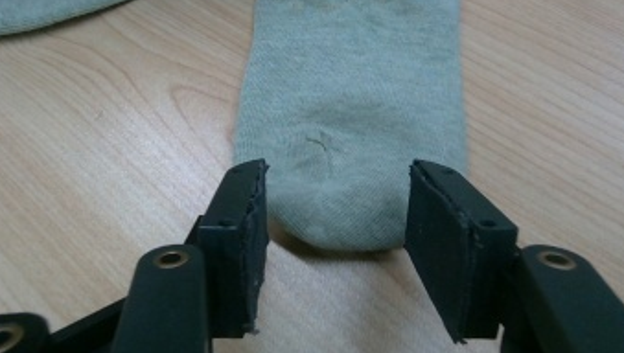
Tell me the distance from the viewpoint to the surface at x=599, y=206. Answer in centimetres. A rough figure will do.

13 centimetres.

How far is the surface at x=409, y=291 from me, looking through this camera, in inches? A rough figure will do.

4 inches from the camera.

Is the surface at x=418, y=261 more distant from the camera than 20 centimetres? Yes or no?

No

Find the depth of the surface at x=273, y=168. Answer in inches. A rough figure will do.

5 inches, roughly.

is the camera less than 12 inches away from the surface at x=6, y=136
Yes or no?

Yes

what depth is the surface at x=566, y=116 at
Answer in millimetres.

Approximately 150 millimetres.

